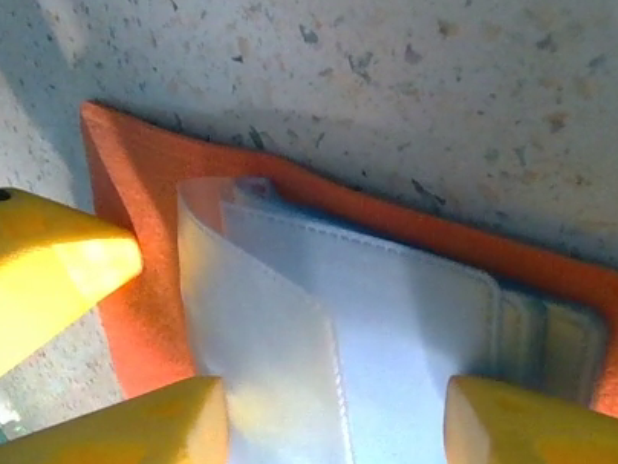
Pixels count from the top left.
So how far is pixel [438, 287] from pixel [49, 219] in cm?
10.8 cm

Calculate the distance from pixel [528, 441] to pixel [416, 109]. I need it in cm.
5.0 cm

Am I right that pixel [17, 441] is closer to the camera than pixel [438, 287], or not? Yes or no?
Yes

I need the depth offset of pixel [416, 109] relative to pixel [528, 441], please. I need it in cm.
2.3 cm

